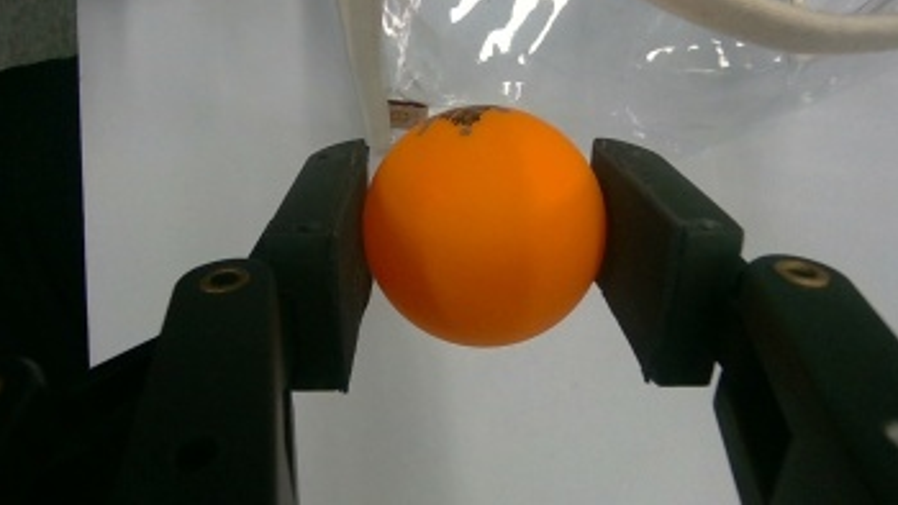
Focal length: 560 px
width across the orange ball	4.1 cm
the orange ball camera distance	8.7 cm
